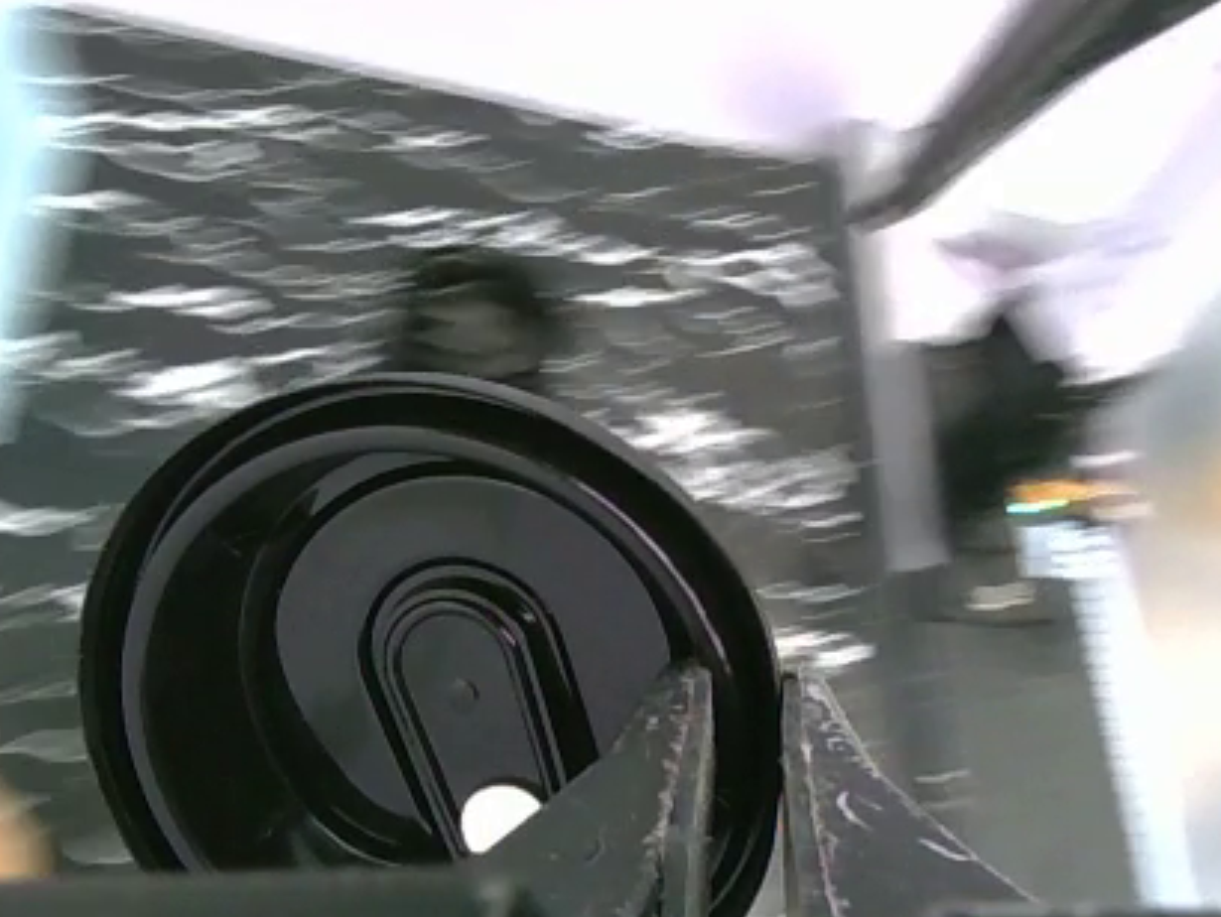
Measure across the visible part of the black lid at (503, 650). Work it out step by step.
Real size ≈ 8.6 cm
Edges: (90, 592), (774, 689)
Size in pixels = √((774 - 90)² + (689 - 592)²) = 691 px
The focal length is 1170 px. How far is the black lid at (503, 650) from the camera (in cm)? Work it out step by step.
Distance from the camera = focal length · real size / size in pixels = 1170 · 8.6 / 691 = 14.6 cm
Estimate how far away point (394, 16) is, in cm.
75.9
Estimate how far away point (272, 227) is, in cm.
64.8
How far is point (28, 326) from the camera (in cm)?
57.2
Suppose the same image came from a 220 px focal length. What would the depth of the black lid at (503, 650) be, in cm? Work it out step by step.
Distance from the camera = focal length · real size / size in pixels = 220 · 8.6 / 691 = 2.7 cm
